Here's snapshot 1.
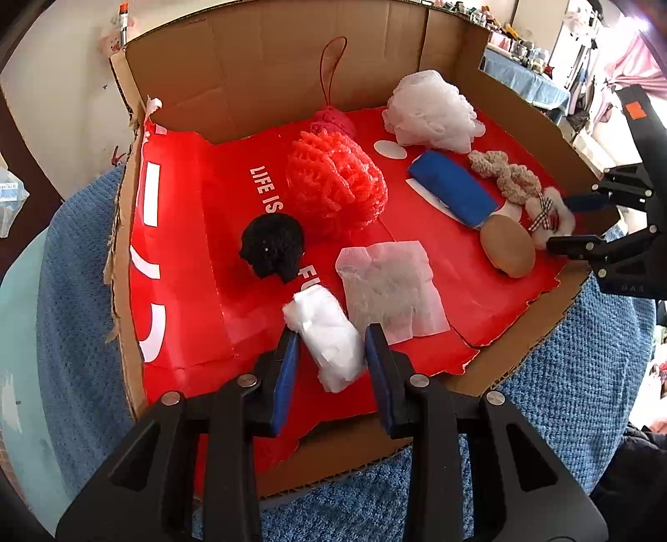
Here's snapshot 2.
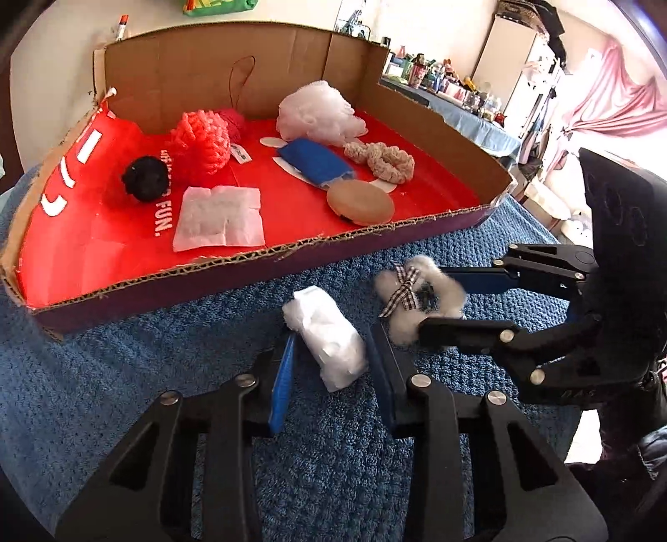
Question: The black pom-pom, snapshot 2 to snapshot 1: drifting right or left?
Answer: Right.

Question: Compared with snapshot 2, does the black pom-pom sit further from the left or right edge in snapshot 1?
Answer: Left.

